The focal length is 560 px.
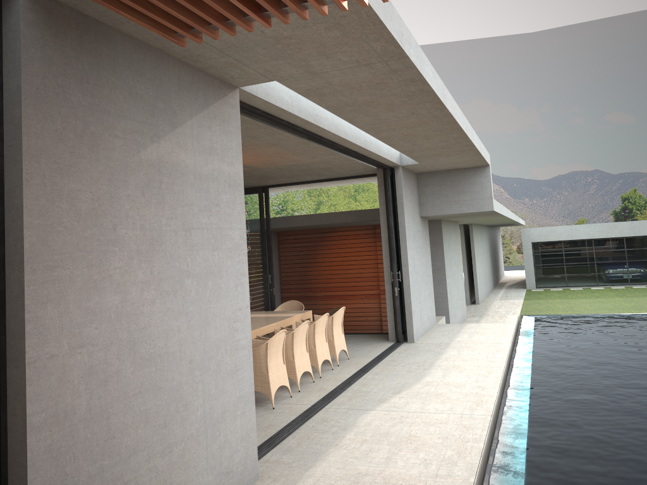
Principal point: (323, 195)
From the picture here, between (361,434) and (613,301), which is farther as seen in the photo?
(613,301)

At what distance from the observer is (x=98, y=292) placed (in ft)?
10.2

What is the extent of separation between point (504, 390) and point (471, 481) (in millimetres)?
2650

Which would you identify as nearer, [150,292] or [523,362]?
[150,292]

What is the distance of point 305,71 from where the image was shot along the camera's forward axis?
14.8ft

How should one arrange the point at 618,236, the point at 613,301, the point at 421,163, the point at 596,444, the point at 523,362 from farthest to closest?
the point at 618,236 → the point at 613,301 → the point at 421,163 → the point at 523,362 → the point at 596,444

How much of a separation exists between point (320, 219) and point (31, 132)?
988 centimetres

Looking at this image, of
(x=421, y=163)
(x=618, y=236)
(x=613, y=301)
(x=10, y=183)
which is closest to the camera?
(x=10, y=183)

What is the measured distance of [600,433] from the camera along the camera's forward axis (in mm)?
5093

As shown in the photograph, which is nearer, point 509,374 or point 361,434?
point 361,434

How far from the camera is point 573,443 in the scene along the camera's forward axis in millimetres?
4893

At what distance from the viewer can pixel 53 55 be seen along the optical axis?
2.96 metres

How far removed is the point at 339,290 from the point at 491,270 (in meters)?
13.3

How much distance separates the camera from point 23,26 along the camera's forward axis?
9.19 ft

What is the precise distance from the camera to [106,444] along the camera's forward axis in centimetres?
306

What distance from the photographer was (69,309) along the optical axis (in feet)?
9.53

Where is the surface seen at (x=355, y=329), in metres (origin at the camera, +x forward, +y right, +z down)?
(15.26, 0.87, 3.65)

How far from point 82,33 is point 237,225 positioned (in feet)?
6.46

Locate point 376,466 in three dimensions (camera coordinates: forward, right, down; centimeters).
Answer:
(466, 44, 226)

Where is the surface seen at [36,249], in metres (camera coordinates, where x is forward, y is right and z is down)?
(2.75, -1.41, 0.27)

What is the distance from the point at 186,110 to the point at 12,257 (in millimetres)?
1728

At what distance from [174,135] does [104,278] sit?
1178 millimetres

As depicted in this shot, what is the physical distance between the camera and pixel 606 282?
24.5 metres
